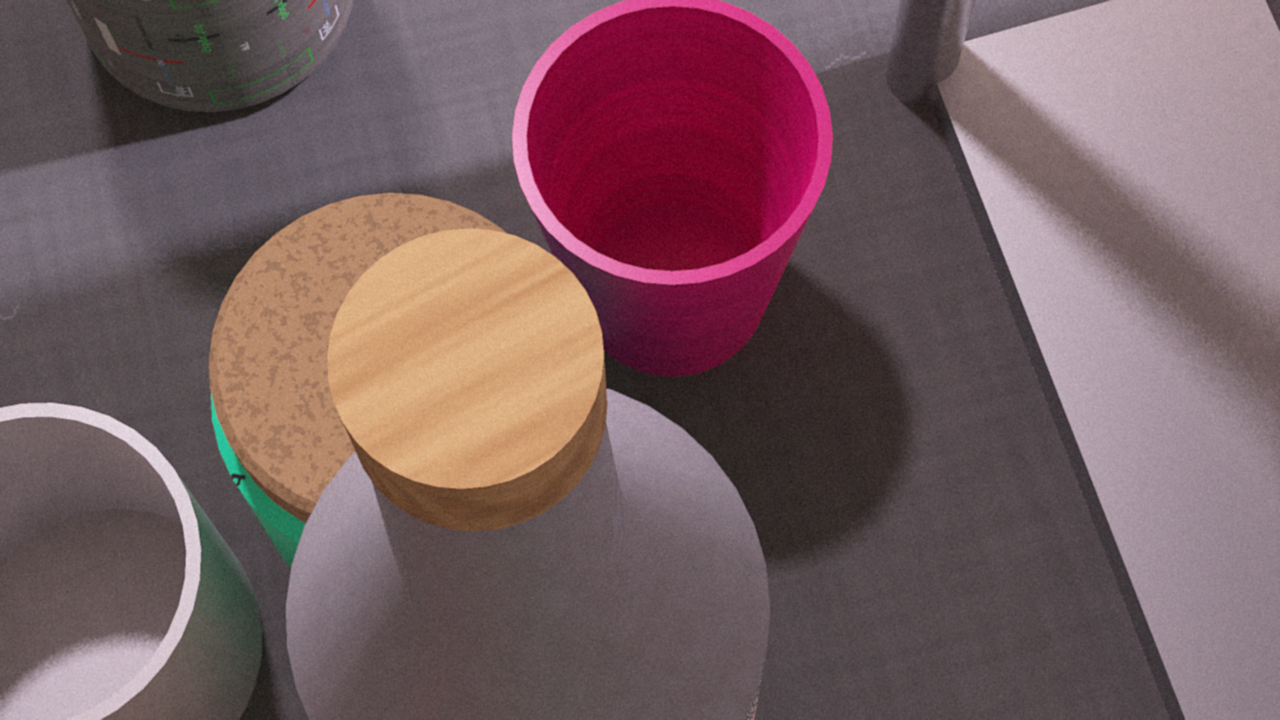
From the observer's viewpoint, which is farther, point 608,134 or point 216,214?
point 216,214

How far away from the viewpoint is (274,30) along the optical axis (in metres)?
0.554

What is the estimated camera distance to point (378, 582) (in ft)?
1.009

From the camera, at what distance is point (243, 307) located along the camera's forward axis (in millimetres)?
445

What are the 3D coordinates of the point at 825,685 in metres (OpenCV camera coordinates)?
(0.044, 0.078, 0.534)

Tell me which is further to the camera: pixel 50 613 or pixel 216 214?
pixel 216 214

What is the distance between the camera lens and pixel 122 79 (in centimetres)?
57.9

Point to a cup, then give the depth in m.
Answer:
(673, 172), 0.559 m

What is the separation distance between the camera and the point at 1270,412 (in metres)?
0.542

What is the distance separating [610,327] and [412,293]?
0.927 feet

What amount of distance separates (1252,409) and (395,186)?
0.730ft

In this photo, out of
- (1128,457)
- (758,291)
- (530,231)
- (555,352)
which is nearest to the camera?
(555,352)

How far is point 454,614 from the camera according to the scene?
0.963 feet

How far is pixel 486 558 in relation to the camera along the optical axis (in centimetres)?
26.6

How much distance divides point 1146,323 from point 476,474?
34.4 cm

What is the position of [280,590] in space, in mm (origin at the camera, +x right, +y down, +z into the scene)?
(-87, 56, 543)

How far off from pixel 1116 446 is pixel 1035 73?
101 mm

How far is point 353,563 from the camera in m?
0.317
